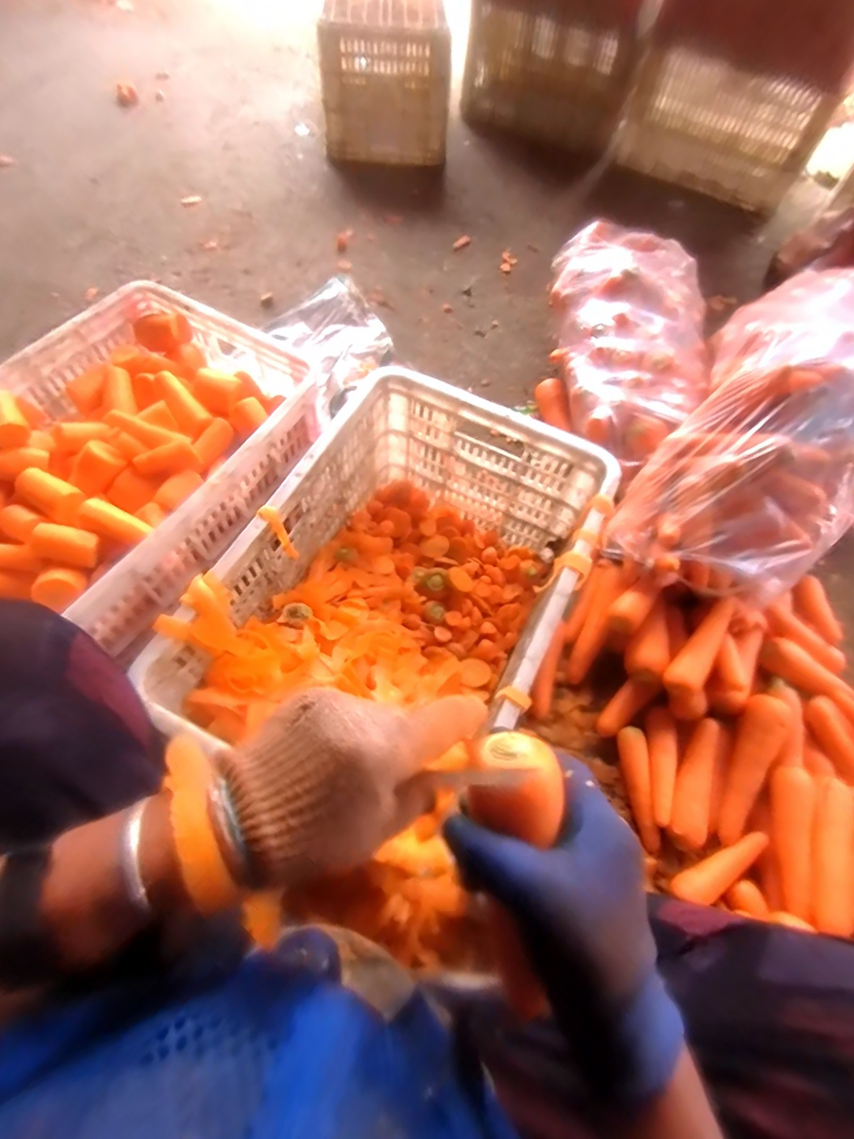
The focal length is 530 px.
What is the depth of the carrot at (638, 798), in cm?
74.1
